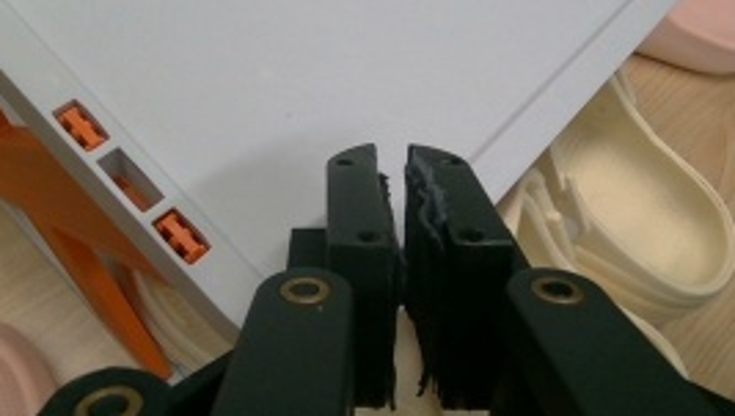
camera distance: the white rack at pixel <301, 12> less than the spot at pixel <728, 356>? Answer in JSON.

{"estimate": true}

How far into the scene is the spot at pixel <392, 95>, counting from the camera? Give it in meters. Answer in JSON.

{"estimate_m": 0.117}

How much is the distance from the spot at pixel <295, 106> to the white rack at pixel <301, 12>? Give it in meters. Answer in JSON.

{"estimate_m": 0.023}

Check if the spot at pixel <513, 274> is closer to camera than the spot at pixel <295, 106>. Answer in JSON.

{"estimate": true}

